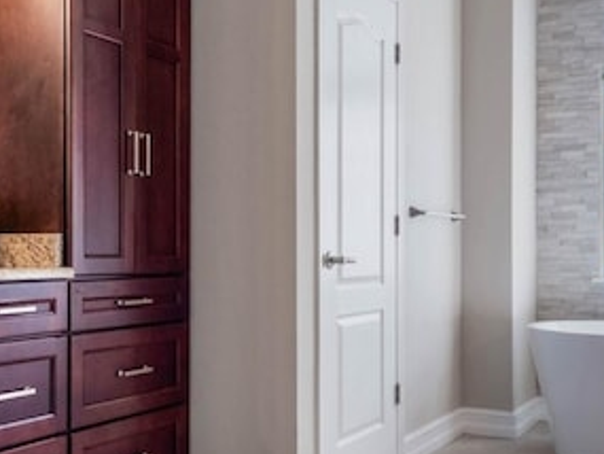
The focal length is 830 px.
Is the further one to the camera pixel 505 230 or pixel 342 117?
pixel 505 230

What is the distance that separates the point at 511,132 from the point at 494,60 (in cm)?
40

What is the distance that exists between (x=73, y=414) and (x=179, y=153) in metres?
0.99

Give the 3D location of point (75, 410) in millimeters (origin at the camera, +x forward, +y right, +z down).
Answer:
(2479, -688, 555)

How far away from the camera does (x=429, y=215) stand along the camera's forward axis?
12.8ft

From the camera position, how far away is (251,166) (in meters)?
2.89

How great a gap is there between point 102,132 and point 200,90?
49 cm

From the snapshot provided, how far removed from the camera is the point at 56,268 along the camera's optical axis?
245 centimetres

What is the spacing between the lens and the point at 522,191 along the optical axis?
4.54 meters

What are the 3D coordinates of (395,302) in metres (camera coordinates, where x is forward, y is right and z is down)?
(3.51, 0.39, 0.32)

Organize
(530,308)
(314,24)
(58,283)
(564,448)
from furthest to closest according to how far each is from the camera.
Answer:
(530,308)
(564,448)
(314,24)
(58,283)

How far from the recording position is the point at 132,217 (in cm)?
274

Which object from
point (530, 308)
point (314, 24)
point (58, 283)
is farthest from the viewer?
point (530, 308)

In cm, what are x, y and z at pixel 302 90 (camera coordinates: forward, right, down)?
(284, 0, -47)

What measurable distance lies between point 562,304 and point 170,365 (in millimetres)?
2700

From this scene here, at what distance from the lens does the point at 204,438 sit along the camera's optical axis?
2937 millimetres

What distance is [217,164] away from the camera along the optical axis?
295cm

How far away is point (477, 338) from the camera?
4.38 m

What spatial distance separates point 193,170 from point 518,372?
2251mm

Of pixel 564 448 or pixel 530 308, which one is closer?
pixel 564 448

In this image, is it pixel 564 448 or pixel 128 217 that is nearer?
pixel 128 217

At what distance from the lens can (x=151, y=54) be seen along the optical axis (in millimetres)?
2847

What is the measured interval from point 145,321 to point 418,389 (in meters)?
1.57
